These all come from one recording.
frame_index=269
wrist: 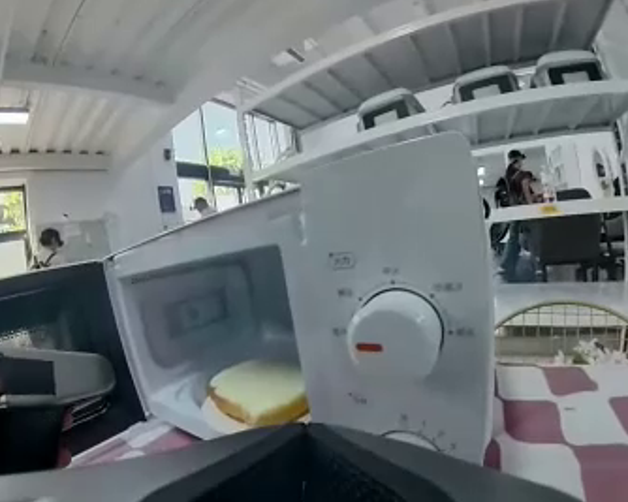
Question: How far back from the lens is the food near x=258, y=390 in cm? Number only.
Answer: 23.9

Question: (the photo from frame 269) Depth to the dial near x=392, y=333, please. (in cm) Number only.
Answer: 10.3

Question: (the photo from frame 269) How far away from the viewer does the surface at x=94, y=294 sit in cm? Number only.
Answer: 31.2

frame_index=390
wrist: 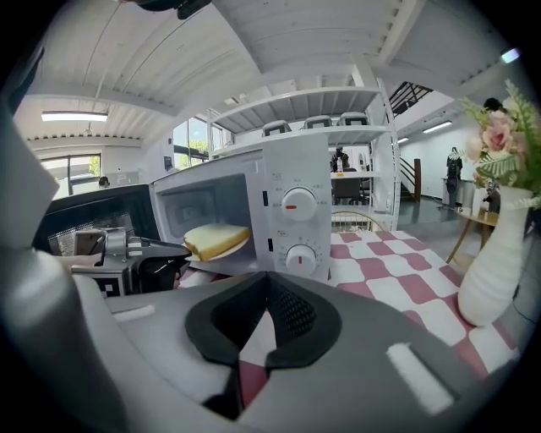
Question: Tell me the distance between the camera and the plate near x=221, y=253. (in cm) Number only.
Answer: 20.1

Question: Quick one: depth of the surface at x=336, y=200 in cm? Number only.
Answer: 187.6

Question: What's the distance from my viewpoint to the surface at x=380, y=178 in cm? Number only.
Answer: 117.4

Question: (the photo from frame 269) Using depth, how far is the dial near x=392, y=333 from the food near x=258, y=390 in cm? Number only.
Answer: 18.7

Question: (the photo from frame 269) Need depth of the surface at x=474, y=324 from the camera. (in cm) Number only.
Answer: 10.1

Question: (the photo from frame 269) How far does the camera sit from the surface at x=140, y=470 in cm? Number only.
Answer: 5.6

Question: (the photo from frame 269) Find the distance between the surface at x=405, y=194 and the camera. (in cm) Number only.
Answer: 11.0

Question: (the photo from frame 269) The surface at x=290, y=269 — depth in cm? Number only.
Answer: 18.3

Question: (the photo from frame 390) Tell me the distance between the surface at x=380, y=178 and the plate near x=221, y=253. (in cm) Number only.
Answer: 174.0

